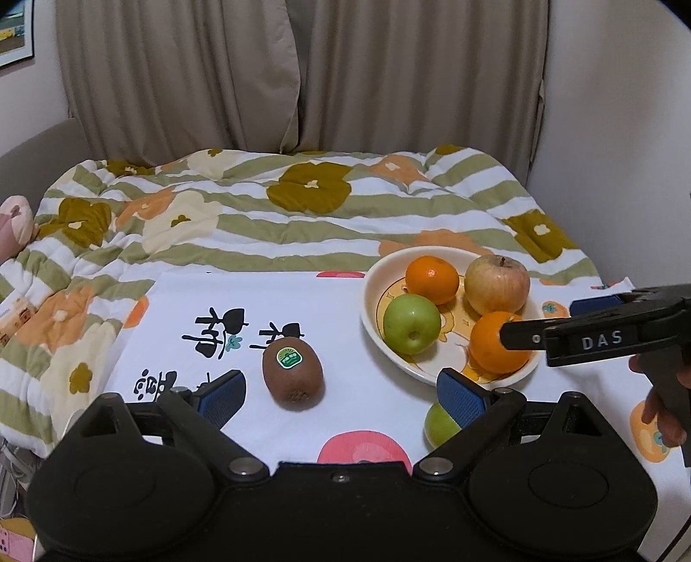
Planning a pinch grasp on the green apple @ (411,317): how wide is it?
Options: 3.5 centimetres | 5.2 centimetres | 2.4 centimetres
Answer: 5.2 centimetres
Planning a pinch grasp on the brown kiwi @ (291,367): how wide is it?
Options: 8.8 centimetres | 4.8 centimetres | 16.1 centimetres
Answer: 4.8 centimetres
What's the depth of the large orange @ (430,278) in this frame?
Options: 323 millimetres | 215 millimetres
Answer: 323 millimetres
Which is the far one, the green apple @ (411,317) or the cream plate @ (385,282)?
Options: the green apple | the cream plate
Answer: the cream plate
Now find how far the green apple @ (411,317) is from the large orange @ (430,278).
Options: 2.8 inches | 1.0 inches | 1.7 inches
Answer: 2.8 inches
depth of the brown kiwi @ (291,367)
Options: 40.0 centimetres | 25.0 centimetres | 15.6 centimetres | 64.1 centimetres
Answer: 25.0 centimetres
